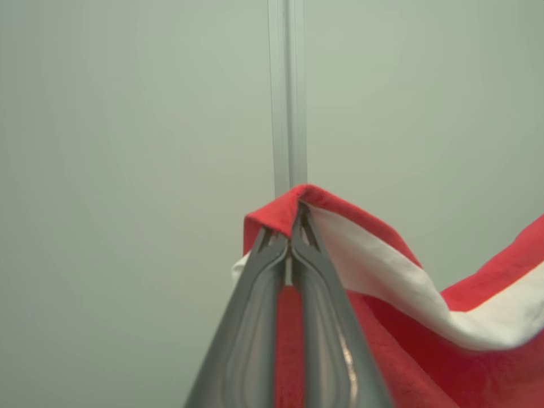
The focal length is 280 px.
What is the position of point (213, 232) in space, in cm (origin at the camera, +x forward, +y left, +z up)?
(49.6, 10.3, -4.9)

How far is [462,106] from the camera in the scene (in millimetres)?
674

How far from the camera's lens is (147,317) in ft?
1.546

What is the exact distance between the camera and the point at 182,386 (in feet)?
1.618

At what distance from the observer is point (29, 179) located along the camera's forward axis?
411 millimetres

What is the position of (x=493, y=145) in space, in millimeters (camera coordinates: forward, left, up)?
(715, -599, 157)

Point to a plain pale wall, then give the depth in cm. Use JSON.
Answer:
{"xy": [87, 170], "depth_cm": 43.4}

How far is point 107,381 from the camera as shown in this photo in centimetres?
45.8

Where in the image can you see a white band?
(399, 272)

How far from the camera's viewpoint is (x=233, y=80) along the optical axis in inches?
19.56

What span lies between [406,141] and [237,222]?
43.2 cm

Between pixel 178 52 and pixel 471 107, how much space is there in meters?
0.709

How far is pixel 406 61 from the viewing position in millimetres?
616

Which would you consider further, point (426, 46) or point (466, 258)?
point (466, 258)

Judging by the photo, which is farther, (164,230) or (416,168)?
(416,168)

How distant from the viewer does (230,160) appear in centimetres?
50.2

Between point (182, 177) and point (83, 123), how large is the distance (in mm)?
169

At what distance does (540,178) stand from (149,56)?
107.9 centimetres

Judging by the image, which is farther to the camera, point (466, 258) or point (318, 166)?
point (466, 258)
